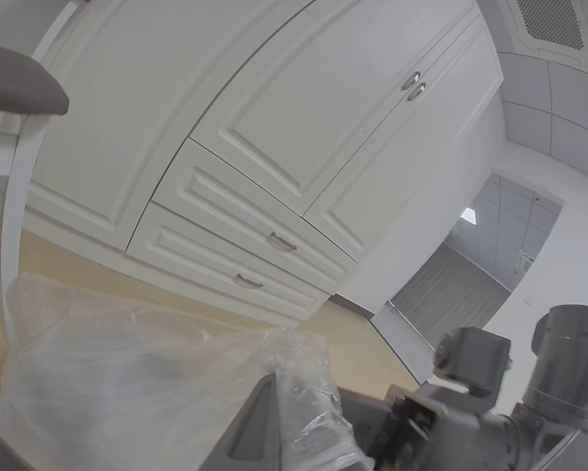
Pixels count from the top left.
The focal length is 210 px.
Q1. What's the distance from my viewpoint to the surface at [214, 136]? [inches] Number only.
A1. 18.9

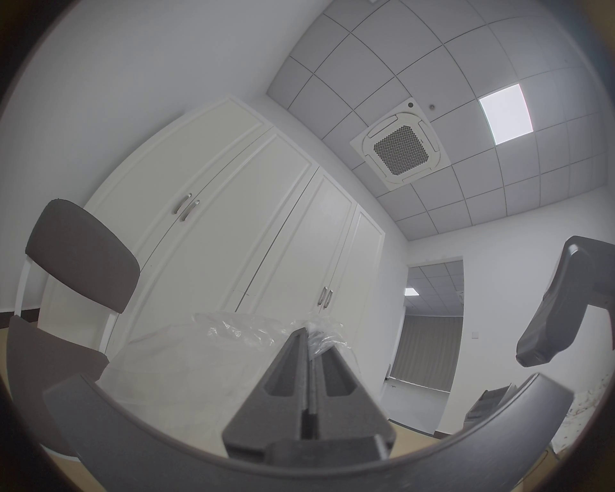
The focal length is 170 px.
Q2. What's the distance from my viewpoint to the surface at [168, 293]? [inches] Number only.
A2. 19.2

